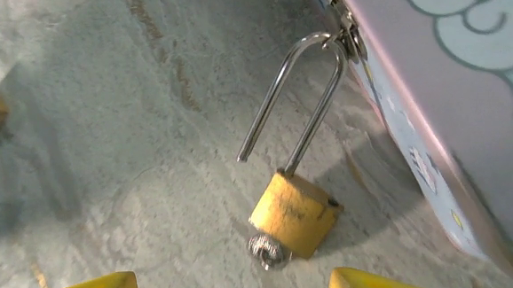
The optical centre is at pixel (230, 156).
Q: Find the displacement vector from the gripper fingertips to the padlock, in cm, with components along the camera axes, x right, y down, z forward.
A: (2.3, -1.3, 4.1)
Q: hey, could you tell me where the key is compared to the gripper's fingertips? i'd like x, y, z in cm, with the camera's axes being x right, y down, z forward.
A: (1.5, 0.7, 5.9)
